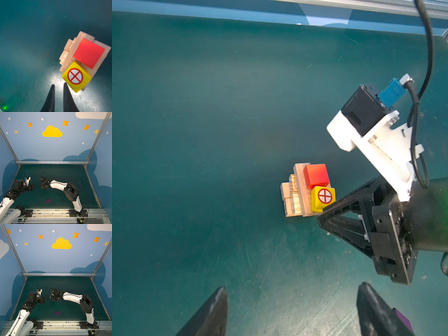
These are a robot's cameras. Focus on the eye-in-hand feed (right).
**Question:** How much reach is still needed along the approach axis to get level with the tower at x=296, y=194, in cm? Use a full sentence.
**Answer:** Along where the gripper points, the separation between its tips and the tower at x=296, y=194 is 18.3 centimetres.

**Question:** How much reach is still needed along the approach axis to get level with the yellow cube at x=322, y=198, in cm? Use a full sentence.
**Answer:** Along where the gripper points, the separation between its tips and the yellow cube at x=322, y=198 is 15.4 centimetres.

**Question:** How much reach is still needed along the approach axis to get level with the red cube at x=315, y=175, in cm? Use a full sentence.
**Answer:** Along where the gripper points, the separation between its tips and the red cube at x=315, y=175 is 17.7 centimetres.

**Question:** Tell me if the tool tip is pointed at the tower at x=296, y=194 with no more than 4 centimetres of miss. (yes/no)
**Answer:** No

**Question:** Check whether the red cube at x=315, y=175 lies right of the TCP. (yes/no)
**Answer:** Yes

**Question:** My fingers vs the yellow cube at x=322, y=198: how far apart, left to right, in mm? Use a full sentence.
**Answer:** The off-center distance of the yellow cube at x=322, y=198 from the gripper centerline is 44 millimetres right.

